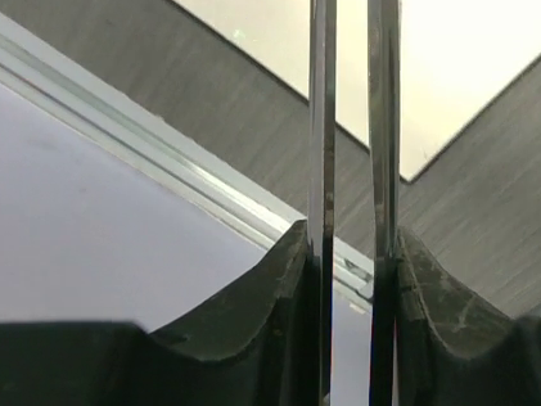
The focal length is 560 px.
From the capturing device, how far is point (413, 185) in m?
0.32

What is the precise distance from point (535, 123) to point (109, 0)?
229 mm

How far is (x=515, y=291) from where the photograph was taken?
34.5 centimetres

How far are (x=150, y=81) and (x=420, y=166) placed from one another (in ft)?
0.51

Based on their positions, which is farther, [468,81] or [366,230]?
[366,230]

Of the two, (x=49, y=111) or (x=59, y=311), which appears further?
(x=49, y=111)

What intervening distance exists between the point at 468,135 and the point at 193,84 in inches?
5.99

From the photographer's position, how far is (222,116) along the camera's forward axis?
0.32 meters

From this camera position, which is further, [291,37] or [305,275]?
[291,37]

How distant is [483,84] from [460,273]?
141mm

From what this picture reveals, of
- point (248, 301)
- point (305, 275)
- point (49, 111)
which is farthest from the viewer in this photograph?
point (49, 111)

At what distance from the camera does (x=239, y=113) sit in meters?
0.31

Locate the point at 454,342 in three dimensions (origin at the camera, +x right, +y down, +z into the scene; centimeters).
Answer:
(2.3, 1.8, 6.8)

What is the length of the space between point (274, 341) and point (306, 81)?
0.21 meters

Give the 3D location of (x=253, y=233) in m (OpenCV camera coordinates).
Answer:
(-0.010, 0.021, 0.410)

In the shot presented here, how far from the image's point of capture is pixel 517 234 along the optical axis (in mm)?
318

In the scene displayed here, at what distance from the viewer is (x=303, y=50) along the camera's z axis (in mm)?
263

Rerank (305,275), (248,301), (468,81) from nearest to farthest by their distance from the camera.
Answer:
1. (248,301)
2. (305,275)
3. (468,81)

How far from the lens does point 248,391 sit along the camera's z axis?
0.224ft

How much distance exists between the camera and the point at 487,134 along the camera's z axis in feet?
0.93

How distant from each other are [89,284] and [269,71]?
16.3 centimetres

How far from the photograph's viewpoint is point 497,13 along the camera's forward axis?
0.23 m

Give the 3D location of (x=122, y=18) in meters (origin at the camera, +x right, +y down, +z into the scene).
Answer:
(-0.075, -0.096, 0.296)
